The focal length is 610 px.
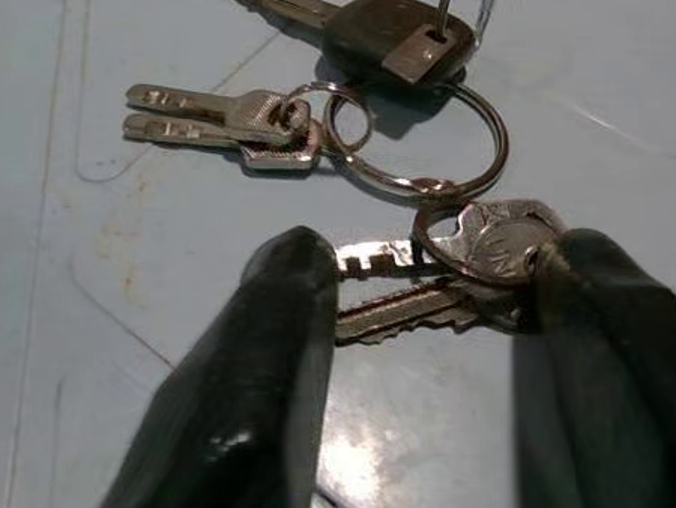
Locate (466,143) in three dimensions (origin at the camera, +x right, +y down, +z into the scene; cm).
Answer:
(2.8, -2.4, 13.0)

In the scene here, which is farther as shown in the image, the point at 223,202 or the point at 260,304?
the point at 223,202

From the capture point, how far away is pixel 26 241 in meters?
0.108

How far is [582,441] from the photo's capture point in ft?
0.284

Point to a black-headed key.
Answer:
[392, 29]

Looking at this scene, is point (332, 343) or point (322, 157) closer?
point (332, 343)

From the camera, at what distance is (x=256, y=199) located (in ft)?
0.386

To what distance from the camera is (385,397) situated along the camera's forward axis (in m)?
0.100

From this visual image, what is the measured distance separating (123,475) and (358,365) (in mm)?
45

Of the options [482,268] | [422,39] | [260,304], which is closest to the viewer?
[260,304]

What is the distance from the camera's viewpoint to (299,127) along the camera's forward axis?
0.122m

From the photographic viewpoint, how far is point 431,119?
0.440ft

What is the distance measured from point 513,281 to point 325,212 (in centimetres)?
3.8

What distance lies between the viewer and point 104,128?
12.5cm

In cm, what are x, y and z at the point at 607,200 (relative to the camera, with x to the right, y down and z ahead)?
(5.7, -1.1, 12.4)

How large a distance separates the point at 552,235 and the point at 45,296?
0.301 feet

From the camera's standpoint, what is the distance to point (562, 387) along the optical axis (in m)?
0.095

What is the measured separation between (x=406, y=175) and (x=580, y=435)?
0.060 meters
